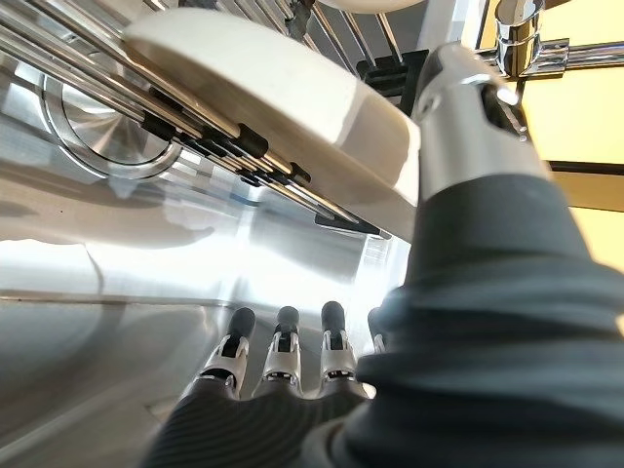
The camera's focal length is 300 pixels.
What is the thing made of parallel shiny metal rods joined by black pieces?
A dish drying rack

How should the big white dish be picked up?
Grip it gently by the rim

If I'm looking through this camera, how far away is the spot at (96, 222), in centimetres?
The camera is 31.1 centimetres from the spot at (96, 222).

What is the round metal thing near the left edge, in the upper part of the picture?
It is the drain of a stainless steel sink.

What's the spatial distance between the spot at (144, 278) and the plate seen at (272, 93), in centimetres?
Estimated: 31.9 centimetres.

